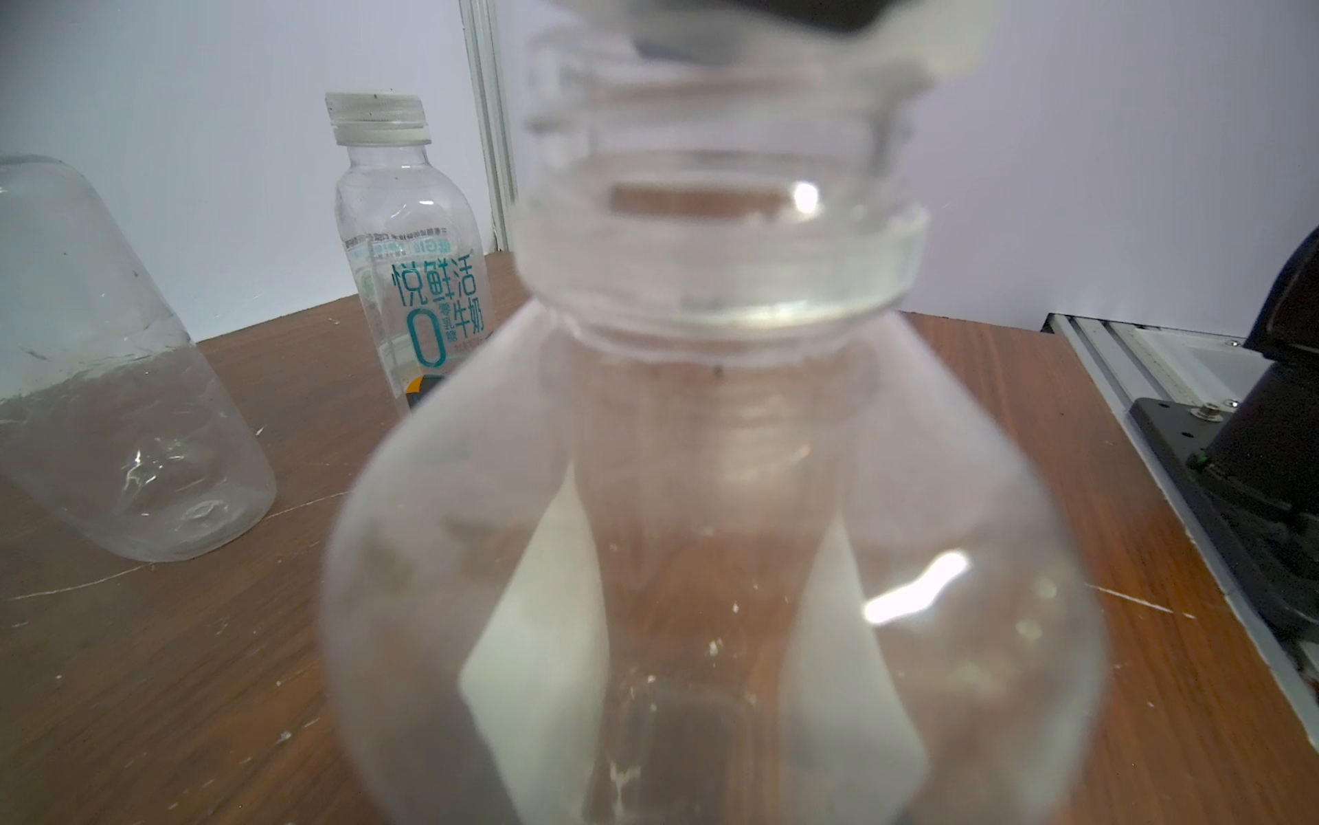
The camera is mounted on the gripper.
Query: Looking at this photo, what's the depth of the slim bottle near (409,233) in inches? Format: JSON
Result: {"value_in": 8.7}
Query: Not the length, the width: how wide is the slim bottle near (409,233) in inches? Format: JSON
Result: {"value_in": 2.5}
Query: how far away is the slim bottle near (409,233) from the ribbed white plastic cap near (373,118)
Answer in inches. Format: JSON
Result: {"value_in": 1.7}
